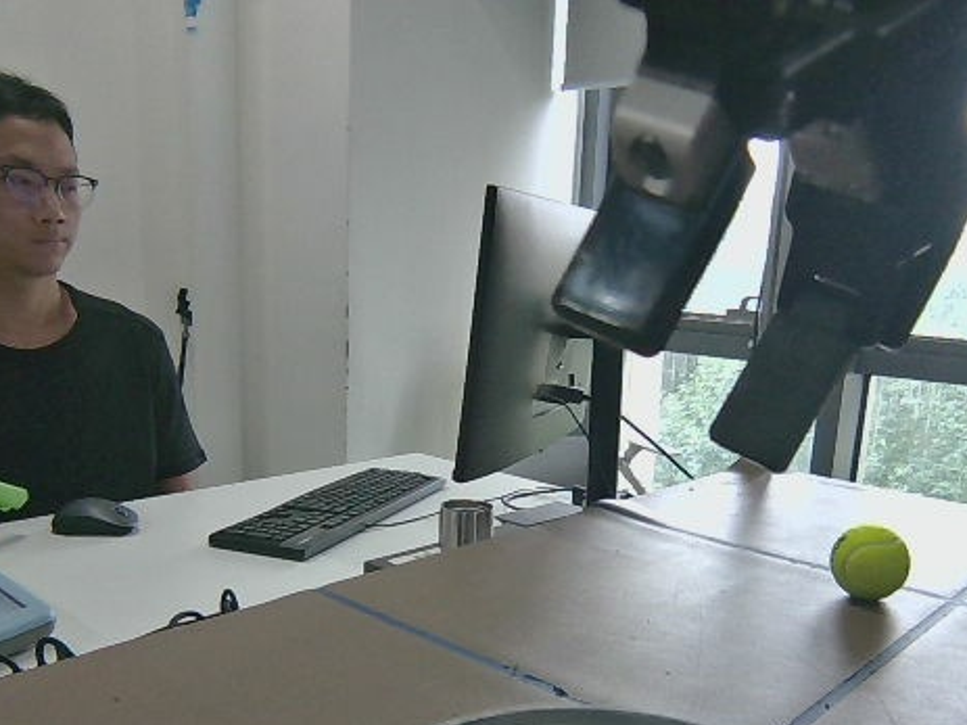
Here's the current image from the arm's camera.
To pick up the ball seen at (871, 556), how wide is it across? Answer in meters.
0.065m.
